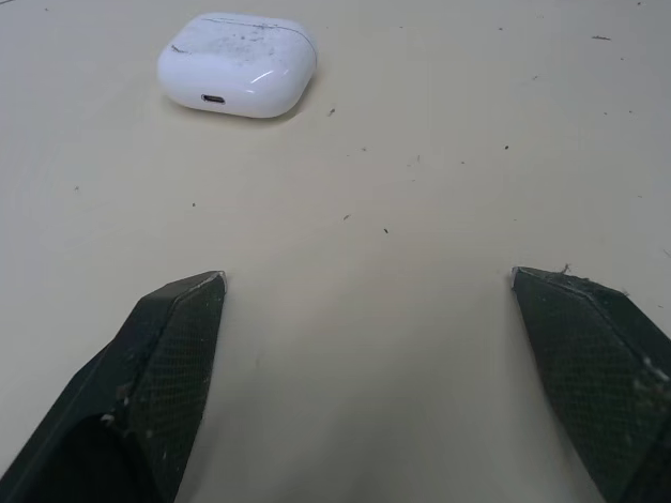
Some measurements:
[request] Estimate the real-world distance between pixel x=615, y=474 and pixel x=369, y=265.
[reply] Roughly 6.4 cm.
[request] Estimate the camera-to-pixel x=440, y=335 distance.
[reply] It's 9.8 cm away.
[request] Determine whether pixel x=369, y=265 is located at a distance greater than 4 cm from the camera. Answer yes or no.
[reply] yes
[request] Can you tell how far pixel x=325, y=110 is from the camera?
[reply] It's roughly 14.4 cm from the lens.
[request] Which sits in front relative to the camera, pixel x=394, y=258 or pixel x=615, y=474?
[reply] pixel x=615, y=474
